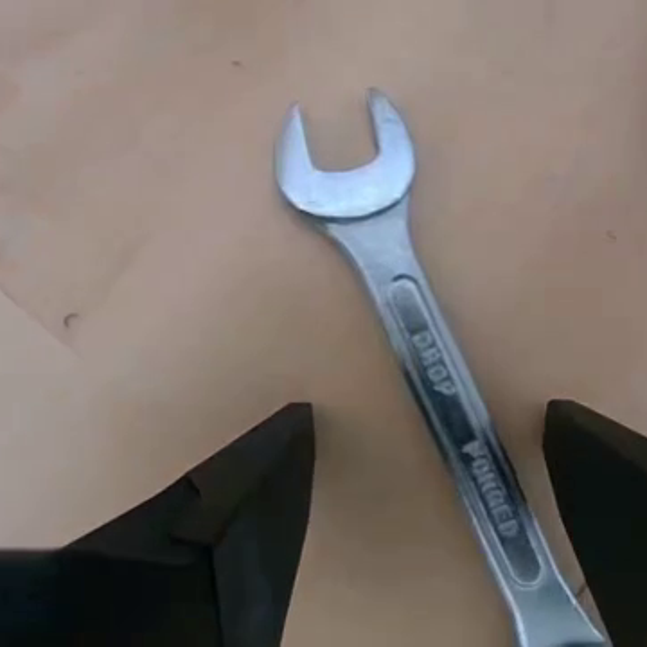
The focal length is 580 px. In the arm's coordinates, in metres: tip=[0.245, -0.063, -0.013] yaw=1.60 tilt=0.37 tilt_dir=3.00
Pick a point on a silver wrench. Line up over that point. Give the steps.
Silver wrench: pixel (407, 342)
Where the gripper would land: (430, 430)
Error right in the picture ≈ -0.005 m
Error up in the picture ≈ 0.016 m
Picture right, in the arm's axes = (cos(yaw), sin(yaw)) = (cos(1.60), sin(1.60)) = (-0.029, 1.000)
Picture up, in the arm's axes = (-sin(yaw), cos(yaw)) = (-1.000, -0.029)
Move = error right × picture right + error up × picture up = -0.005 × (-0.029, 1.000) + 0.016 × (-1.000, -0.029) = (-0.016, -0.005) m
Goal = tip + move = (0.245, -0.063) + (-0.016, -0.005) = (0.229, -0.068) m
Distance to move = √((-0.016)² + (-0.005)²) = 0.017 m
Lined up before the move (within 0.02 m)? 0.017 < 0.02, so yes
